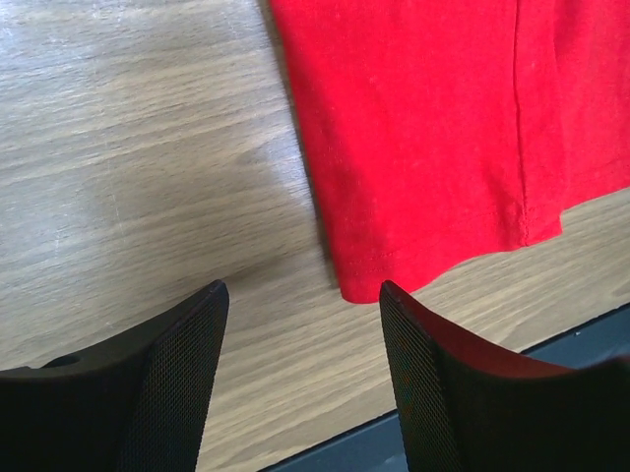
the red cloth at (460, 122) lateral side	right
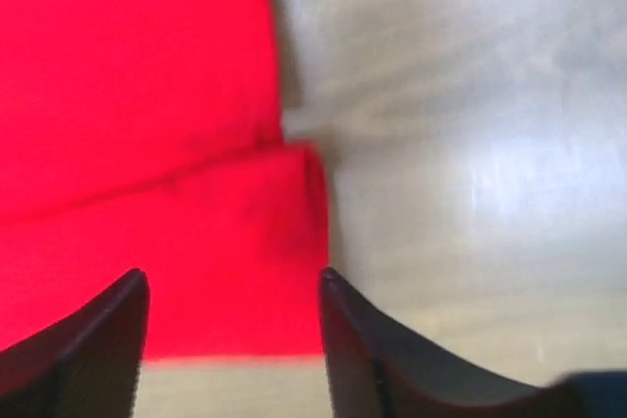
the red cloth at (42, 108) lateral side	left
